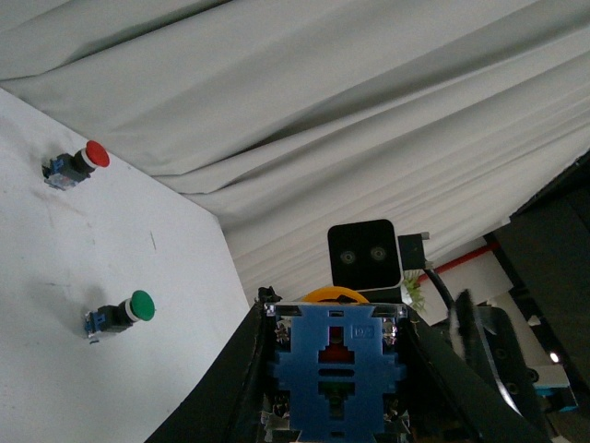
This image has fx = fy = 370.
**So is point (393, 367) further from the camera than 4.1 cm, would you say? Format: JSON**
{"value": true}

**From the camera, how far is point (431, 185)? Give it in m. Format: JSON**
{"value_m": 1.291}

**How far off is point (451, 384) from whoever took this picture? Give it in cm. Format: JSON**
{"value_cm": 6.9}

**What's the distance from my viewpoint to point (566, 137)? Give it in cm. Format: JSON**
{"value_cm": 140.2}

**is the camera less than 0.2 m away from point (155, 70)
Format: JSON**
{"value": false}

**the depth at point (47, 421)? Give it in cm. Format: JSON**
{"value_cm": 34.0}

